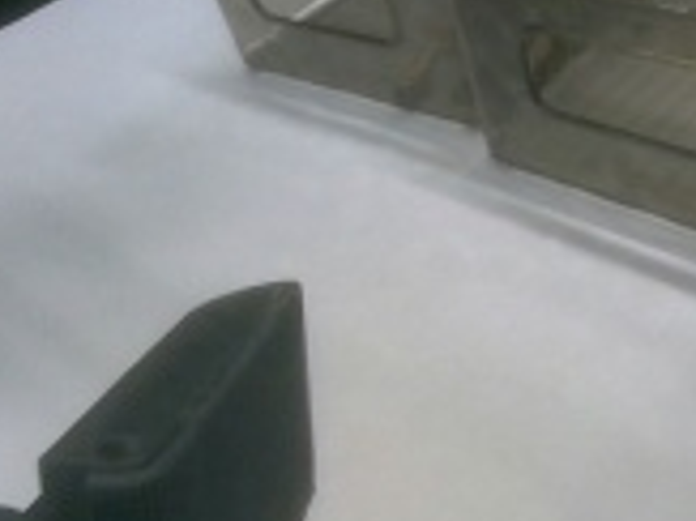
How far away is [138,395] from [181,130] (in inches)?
13.83

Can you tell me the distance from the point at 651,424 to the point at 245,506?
6.80 inches

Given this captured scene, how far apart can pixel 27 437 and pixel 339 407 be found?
0.098 meters

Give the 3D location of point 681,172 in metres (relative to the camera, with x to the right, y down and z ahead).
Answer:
(0.098, -0.026, 0.261)

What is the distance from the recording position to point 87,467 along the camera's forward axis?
0.228 feet

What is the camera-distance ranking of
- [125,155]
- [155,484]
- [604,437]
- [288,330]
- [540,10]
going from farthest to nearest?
1. [125,155]
2. [540,10]
3. [604,437]
4. [288,330]
5. [155,484]

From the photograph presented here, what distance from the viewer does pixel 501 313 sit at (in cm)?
27.7

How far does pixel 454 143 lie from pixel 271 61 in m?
0.111

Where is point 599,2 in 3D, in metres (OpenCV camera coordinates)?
(0.069, -0.071, 0.246)

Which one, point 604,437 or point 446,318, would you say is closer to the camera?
point 604,437

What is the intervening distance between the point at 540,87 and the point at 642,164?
41 mm

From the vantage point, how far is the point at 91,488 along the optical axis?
0.223 feet

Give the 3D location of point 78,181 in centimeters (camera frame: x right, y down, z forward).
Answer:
(-10.7, -3.2, 41.1)

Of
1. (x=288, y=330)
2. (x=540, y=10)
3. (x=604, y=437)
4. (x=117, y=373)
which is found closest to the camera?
(x=288, y=330)

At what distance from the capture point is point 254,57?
1.421ft

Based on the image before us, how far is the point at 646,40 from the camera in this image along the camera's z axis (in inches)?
9.46

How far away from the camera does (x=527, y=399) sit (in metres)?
0.250

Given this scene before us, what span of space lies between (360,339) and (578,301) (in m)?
0.068

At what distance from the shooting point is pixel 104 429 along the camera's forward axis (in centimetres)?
7.5

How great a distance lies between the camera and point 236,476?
0.080 m

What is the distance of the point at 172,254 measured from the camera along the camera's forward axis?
0.353 meters

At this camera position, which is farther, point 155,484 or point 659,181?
point 659,181

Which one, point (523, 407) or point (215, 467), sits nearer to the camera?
point (215, 467)
